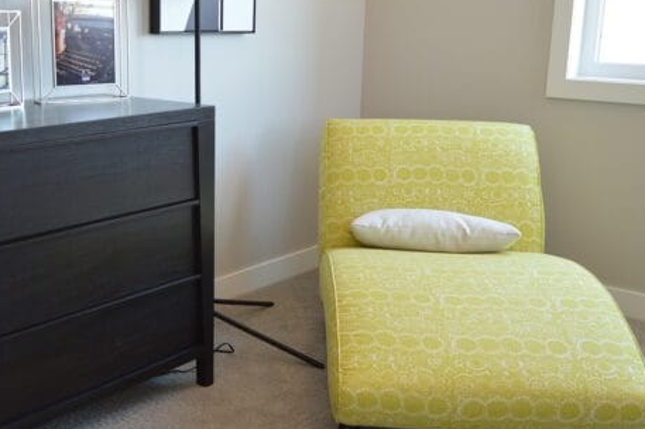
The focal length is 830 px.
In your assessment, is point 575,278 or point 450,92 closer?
point 575,278

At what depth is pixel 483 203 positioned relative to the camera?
2.95m

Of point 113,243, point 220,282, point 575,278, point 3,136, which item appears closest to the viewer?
point 3,136

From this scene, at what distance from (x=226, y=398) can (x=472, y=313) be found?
76cm

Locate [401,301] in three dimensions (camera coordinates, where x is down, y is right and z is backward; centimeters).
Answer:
(24, 21, -231)

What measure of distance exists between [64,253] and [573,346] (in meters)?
1.31

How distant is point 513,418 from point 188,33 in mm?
1669

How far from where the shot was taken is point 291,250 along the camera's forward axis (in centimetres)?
360

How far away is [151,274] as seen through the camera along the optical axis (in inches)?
89.7

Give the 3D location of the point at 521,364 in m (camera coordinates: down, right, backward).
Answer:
(0.37, 0.49, -2.11)

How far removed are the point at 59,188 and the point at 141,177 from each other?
27 centimetres

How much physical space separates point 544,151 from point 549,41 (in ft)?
1.43

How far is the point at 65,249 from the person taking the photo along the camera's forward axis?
6.59ft

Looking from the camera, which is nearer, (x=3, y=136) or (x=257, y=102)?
(x=3, y=136)

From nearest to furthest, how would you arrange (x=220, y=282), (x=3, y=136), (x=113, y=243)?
1. (x=3, y=136)
2. (x=113, y=243)
3. (x=220, y=282)

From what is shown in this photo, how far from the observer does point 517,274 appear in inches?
100

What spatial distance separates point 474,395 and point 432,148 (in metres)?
1.15

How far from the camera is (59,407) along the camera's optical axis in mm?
2084

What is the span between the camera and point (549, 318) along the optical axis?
7.48 feet

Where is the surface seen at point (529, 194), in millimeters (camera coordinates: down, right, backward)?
(-72, 718, -2974)

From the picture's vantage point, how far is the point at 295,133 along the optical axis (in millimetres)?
3504

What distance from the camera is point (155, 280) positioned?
90.4 inches
